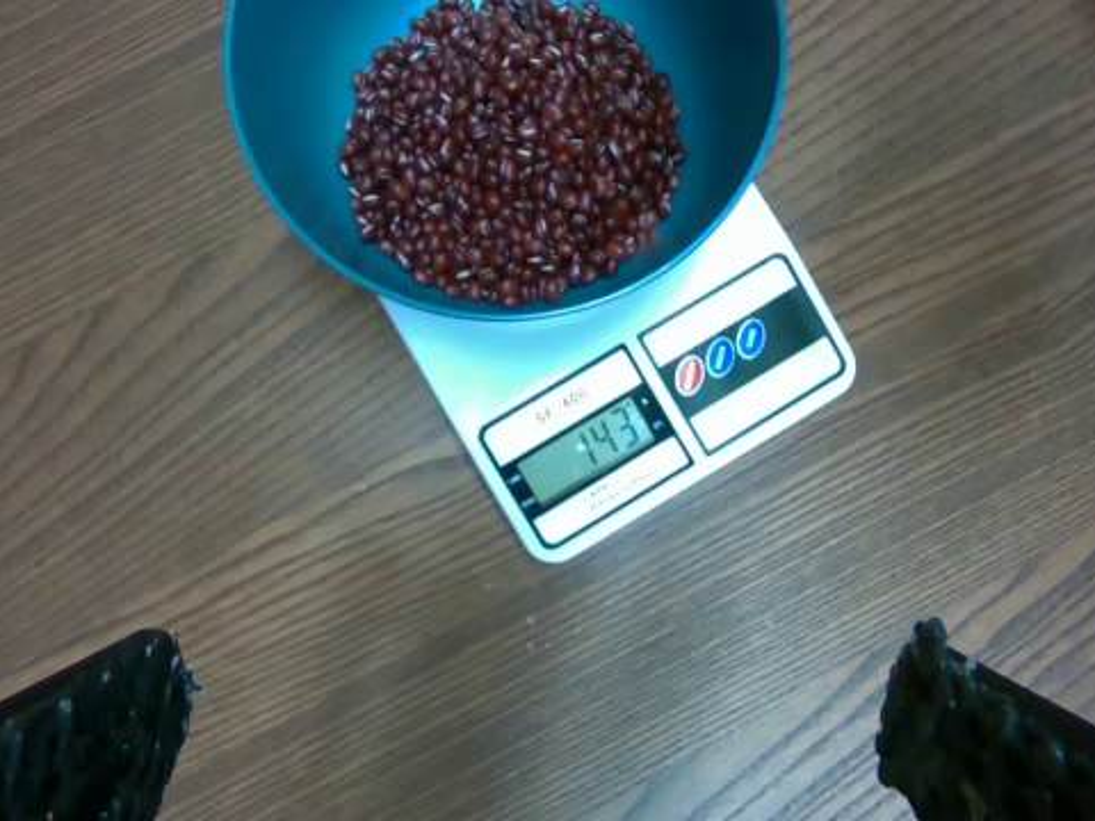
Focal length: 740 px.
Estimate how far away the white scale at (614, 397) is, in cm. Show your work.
Physical size: about 15.2 cm
Opposite edges: (463, 438), (793, 248)
Apparent size = sqrt((793 - 463)^2 + (438 - 248)^2) = 381 px
Distance from the camera = focal length * physical size / apparent size = 740 * 15.2 / 381 = 29.5 cm
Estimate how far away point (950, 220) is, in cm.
31.8
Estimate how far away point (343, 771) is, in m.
0.298
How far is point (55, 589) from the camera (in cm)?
30.6
